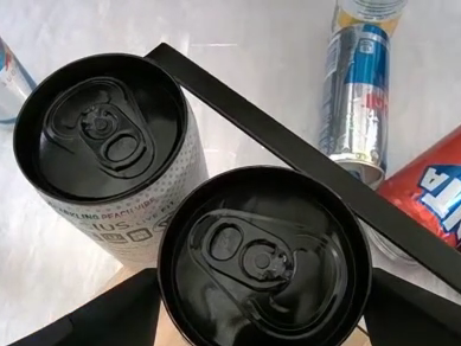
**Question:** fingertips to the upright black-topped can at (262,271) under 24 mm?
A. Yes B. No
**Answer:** A. Yes

